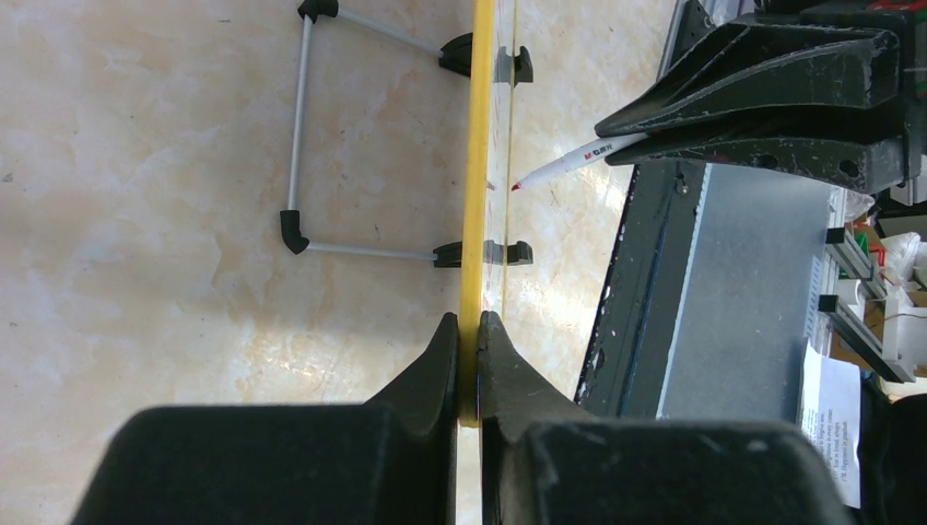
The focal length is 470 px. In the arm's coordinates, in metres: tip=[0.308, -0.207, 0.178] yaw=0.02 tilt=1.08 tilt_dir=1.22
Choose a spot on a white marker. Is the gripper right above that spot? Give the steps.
White marker: pixel (600, 148)
Spot straight below the gripper: (317, 316)
Gap right in the image ≈ 0.108 m
Gap up in the image ≈ 0.089 m
Image right, in the arm's axes = (cos(yaw), sin(yaw)) = (cos(0.02), sin(0.02)) = (1.000, 0.020)
Image up, in the arm's axes = (-sin(yaw), cos(yaw)) = (-0.020, 1.000)
Move = gap right × image right + gap up × image up = 0.108 × (1.000, 0.020) + 0.089 × (-0.020, 1.000) = (0.106, 0.091) m
Goal = tip + move = (0.308, -0.207) + (0.106, 0.091) = (0.414, -0.116) m
Distance to move = √(0.106² + 0.091²) = 0.140 m
Lined up (within 0.02 m)? 0.140 ≥ 0.02, so no
